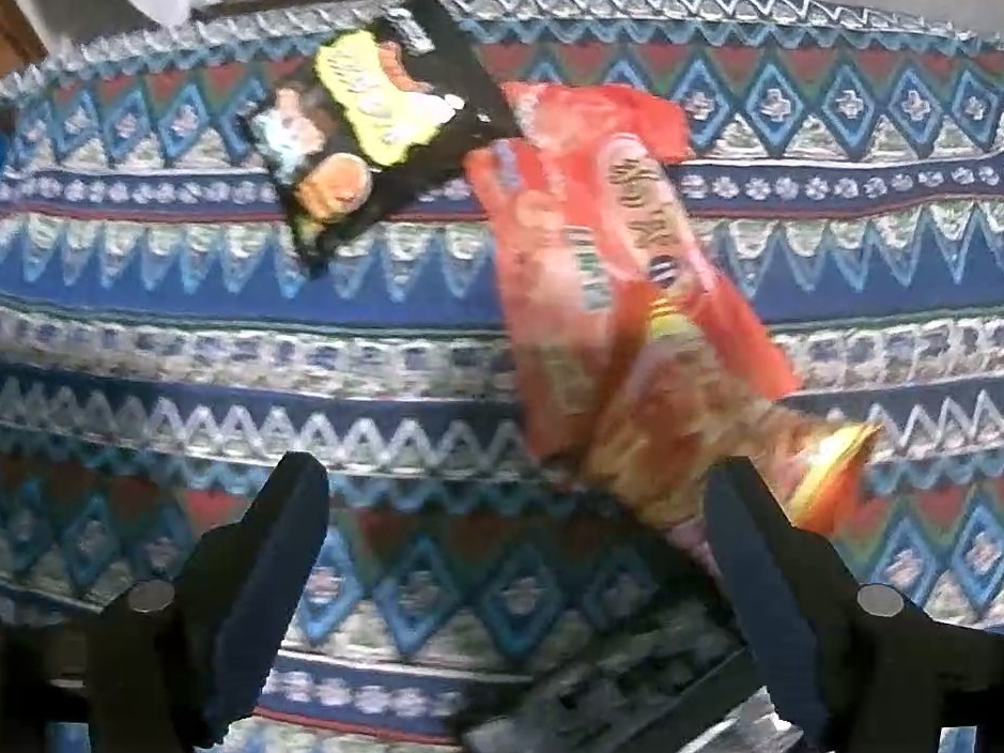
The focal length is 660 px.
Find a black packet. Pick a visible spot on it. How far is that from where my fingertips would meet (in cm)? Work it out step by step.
Where the fingertips would meet: pixel (521, 481), depth ≈ 12.9 cm
Black packet: pixel (385, 117), depth ≈ 25.0 cm
Ahead = object depth − fingertip depth = 25.0 − 12.9 = 12.1 cm
Right of the fingertips ≈ -5.2 cm
Down from the fingertips ≈ -10.8 cm
Total distance = √(ahead² + right² + down²) = √(12.1² + (-5.2)² + (-10.8)²) = 17.0 cm
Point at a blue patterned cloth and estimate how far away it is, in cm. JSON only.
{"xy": [884, 179], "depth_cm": 26.0}
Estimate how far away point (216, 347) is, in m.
0.256
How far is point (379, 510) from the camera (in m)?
0.231
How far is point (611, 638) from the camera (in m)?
0.187
